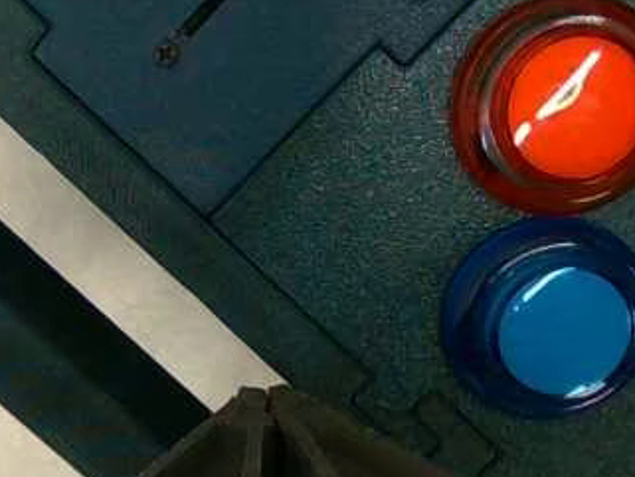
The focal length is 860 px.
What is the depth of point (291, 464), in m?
0.117
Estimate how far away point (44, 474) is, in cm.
24.7
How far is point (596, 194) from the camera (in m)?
0.130
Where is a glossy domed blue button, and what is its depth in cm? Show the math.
Pixel: (544, 301)
Endpoints: (546, 218), (546, 414)
Span in pixels = 414 - 218 = 196 px
Physical span ≈ 3.1 cm
Distance from the camera = focal length × physical span / span in pixels = 860 × 3.1 / 196 = 13.6 cm
